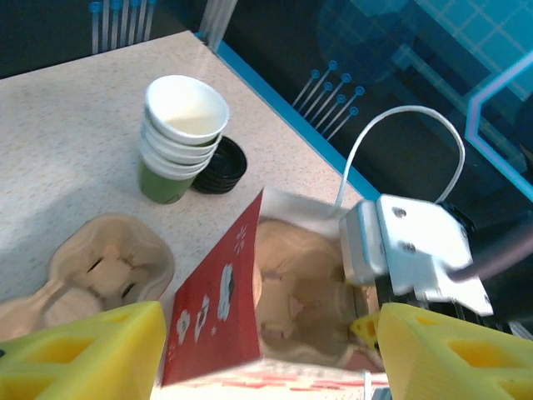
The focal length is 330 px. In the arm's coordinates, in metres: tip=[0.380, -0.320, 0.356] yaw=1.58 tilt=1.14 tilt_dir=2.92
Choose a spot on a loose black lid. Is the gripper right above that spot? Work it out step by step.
Loose black lid: pixel (221, 167)
Where the gripper would land: (131, 393)
Error right in the image ≈ 0.056 m
Error up in the image ≈ 0.303 m
Image right, in the arm's axes = (cos(yaw), sin(yaw)) = (cos(1.58), sin(1.58)) = (-0.009, 1.000)
Image up, in the arm's axes = (-sin(yaw), cos(yaw)) = (-1.000, -0.009)
Move = error right · image right + error up · image up = 0.056 · (-0.009, 1.000) + 0.303 · (-1.000, -0.009) = (-0.304, 0.053) m
Goal = tip + move = (0.380, -0.320) + (-0.304, 0.053) = (0.076, -0.267) m
Distance to move = √((-0.304)² + 0.053²) = 0.309 m
Lined up (within 0.02 m)? 0.309 ≥ 0.02, so no
